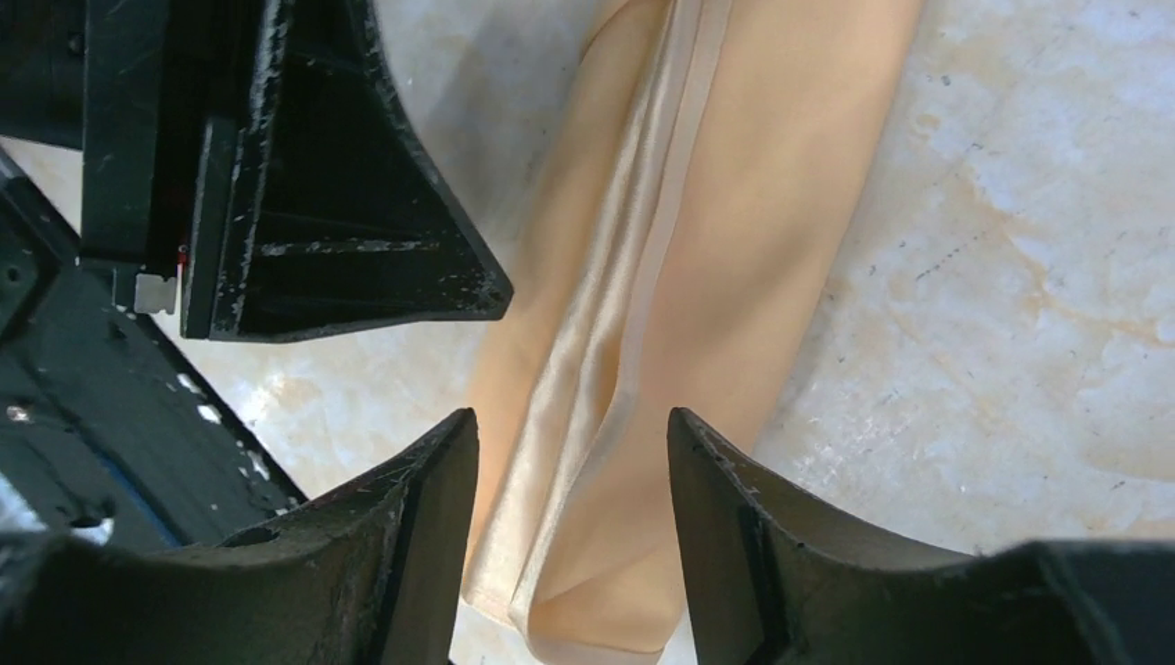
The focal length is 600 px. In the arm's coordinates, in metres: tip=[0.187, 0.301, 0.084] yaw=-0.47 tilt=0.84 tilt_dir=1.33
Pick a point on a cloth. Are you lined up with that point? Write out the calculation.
Cloth: pixel (707, 166)
Where the gripper would land if it went straight down: (601, 397)
Offset right in the image ≈ 0.030 m
Offset up in the image ≈ 0.070 m
Image right, in the arm's axes = (cos(yaw), sin(yaw)) = (cos(-0.47), sin(-0.47)) = (0.892, -0.453)
Image up, in the arm's axes = (-sin(yaw), cos(yaw)) = (0.453, 0.892)
Move = offset right · image right + offset up · image up = 0.030 · (0.892, -0.453) + 0.070 · (0.453, 0.892) = (0.058, 0.049) m
Goal = tip + move = (0.187, 0.301) + (0.058, 0.049) = (0.245, 0.350) m
Distance to move = √(0.058² + 0.049²) = 0.076 m
Lined up (within 0.02 m)? 0.076 ≥ 0.02, so no
